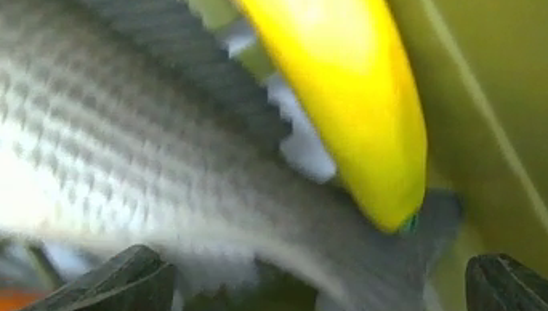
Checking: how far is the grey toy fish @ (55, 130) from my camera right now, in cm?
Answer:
14.2
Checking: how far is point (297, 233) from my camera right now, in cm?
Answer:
15.8
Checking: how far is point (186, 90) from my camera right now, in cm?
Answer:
16.0
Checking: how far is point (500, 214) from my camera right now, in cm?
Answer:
17.5
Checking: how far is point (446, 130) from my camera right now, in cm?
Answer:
17.6
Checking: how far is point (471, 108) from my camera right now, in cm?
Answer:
16.0
